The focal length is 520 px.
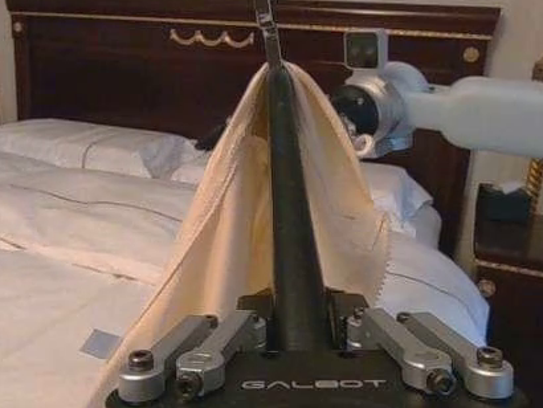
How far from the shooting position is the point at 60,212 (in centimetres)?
111.4

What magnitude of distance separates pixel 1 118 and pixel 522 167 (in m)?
2.231

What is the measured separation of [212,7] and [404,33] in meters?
0.698

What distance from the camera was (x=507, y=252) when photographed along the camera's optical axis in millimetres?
1300

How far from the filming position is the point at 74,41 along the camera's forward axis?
2.123 metres

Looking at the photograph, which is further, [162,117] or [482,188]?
[162,117]

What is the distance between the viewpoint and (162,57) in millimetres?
2002

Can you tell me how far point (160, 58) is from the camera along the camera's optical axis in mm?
2006

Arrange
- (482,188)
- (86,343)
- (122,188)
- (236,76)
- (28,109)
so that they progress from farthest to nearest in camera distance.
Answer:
(28,109)
(236,76)
(482,188)
(122,188)
(86,343)

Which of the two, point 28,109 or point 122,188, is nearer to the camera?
point 122,188

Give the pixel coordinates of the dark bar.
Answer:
(288, 220)

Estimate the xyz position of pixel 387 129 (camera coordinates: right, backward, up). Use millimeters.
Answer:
(129, -581, 84)

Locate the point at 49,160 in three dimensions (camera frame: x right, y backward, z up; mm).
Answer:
(-768, -1796, 150)

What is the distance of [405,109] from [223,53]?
1429mm

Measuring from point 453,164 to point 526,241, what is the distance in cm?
40.2

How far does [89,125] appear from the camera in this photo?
210.6 cm

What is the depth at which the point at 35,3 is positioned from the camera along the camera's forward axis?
2131mm

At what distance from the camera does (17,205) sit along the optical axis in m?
1.126
